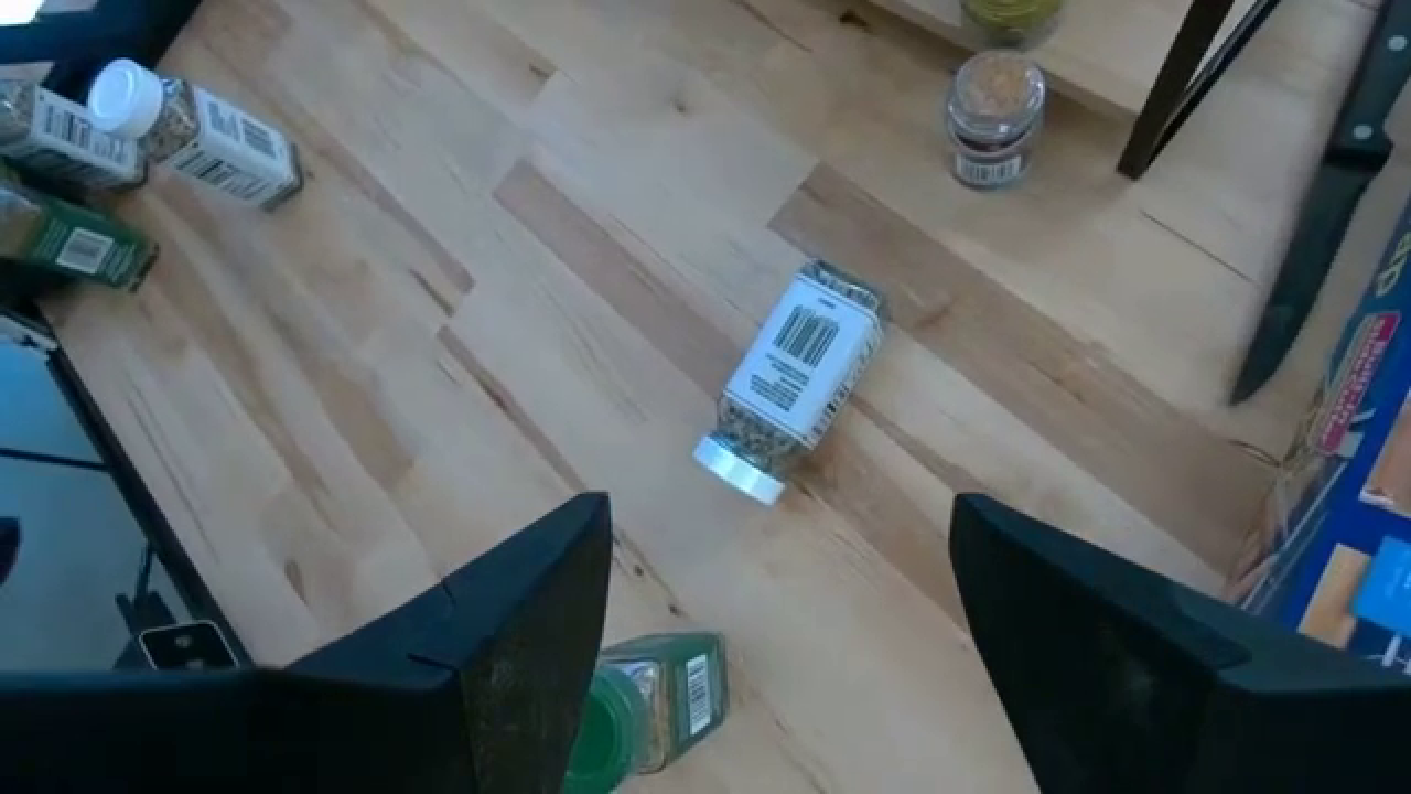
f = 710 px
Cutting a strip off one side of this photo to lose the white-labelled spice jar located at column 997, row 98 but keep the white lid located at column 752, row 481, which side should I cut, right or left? right
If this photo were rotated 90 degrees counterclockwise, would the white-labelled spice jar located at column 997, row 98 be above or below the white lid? above
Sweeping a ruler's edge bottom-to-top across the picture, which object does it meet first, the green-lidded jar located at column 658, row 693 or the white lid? the green-lidded jar
